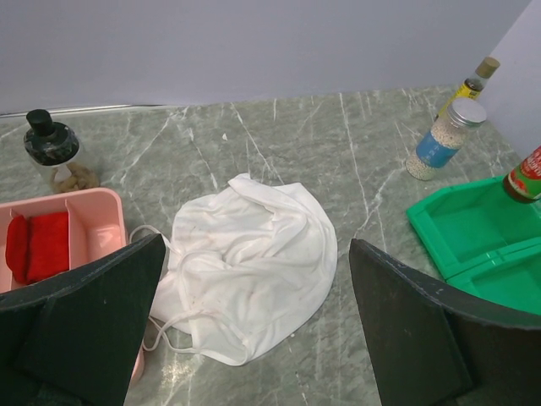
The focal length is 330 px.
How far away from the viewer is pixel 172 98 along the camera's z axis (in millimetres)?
627

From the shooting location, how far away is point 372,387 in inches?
16.22

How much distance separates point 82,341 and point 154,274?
0.174ft

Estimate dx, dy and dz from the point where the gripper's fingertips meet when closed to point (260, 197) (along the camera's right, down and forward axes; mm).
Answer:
(-7, -29, 359)

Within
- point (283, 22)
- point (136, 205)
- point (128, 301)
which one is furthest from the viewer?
point (283, 22)

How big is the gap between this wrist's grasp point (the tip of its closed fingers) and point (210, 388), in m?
0.32

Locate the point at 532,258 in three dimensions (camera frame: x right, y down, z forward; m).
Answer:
(0.414, 0.084, 0.514)

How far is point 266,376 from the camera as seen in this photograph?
1.320 feet

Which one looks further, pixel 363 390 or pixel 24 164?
pixel 24 164

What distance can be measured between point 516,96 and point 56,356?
90.6 cm

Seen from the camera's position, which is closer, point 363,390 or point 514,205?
point 363,390

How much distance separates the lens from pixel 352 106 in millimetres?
700

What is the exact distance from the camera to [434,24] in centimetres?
63.8

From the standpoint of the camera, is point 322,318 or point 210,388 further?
point 322,318

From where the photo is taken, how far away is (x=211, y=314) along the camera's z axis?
408 mm

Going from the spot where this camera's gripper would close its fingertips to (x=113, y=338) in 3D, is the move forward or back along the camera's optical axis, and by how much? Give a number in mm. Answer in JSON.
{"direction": "back", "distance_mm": 46}

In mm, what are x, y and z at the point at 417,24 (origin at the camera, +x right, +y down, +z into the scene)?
(284, -347, 630)

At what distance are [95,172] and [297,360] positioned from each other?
414mm

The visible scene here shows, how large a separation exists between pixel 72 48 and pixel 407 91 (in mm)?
673

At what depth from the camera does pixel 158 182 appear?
0.53 meters

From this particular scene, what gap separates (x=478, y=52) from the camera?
736 millimetres

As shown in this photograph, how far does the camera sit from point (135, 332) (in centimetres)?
12.0

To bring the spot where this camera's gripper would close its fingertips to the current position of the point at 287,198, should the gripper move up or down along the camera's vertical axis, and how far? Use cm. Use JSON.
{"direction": "up", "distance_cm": 2.8}

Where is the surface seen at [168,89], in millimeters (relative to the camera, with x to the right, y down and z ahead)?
(-186, -214, 609)

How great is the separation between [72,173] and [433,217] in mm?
568

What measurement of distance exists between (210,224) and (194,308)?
0.12 m

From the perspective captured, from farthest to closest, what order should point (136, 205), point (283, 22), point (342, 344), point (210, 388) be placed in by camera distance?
point (283, 22) → point (136, 205) → point (342, 344) → point (210, 388)
